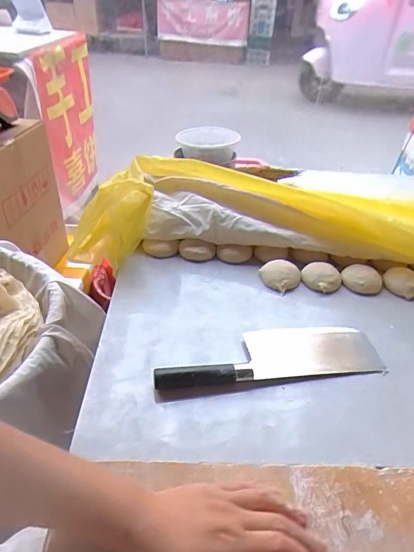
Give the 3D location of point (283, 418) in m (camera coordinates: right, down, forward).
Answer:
(0.085, 0.160, 0.445)

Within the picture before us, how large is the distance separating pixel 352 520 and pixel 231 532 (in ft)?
0.407

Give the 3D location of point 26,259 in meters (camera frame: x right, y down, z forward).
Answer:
(-0.348, -0.031, 0.769)

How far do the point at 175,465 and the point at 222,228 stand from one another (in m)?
0.387

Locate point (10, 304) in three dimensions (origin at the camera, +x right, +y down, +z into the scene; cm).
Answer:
(-33.1, 4.8, 67.3)

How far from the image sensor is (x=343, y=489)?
0.384 meters

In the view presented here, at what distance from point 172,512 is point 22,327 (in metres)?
0.422

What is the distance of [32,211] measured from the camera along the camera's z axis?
111.7cm

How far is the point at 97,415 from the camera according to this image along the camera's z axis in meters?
0.435

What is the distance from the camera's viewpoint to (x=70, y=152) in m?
1.557

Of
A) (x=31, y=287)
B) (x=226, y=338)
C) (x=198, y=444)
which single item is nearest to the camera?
(x=198, y=444)

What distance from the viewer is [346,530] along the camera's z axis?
35.6cm

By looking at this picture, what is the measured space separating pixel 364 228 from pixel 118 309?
0.421 m

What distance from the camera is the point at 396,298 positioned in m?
0.629

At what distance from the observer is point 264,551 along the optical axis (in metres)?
0.306

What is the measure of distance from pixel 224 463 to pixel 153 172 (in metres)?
0.512

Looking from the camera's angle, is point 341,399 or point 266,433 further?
point 341,399

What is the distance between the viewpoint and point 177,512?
1.060 ft

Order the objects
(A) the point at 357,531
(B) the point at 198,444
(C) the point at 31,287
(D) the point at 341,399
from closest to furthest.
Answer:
(A) the point at 357,531 → (B) the point at 198,444 → (D) the point at 341,399 → (C) the point at 31,287

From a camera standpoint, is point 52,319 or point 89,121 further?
point 89,121

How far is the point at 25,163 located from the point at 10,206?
11.5 centimetres

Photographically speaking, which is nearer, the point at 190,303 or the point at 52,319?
the point at 190,303

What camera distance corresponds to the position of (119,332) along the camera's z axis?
1.785 feet
